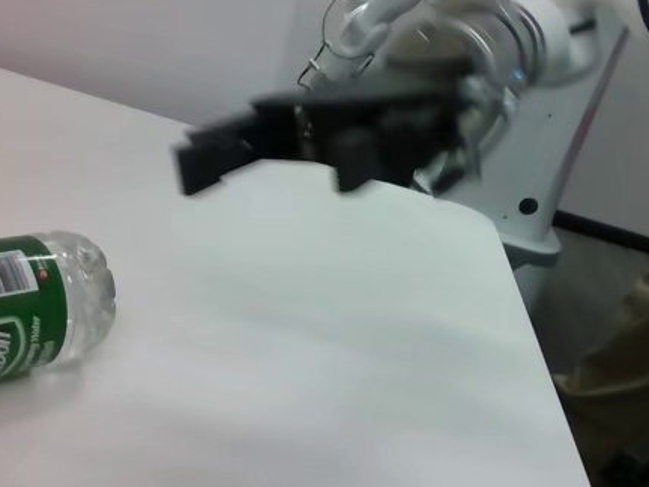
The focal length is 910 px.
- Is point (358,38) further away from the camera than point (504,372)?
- yes
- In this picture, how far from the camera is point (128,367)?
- I'd estimate 44.9 cm.
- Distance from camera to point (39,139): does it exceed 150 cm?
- no
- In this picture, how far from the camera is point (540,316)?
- Estimated at 244.0 cm.
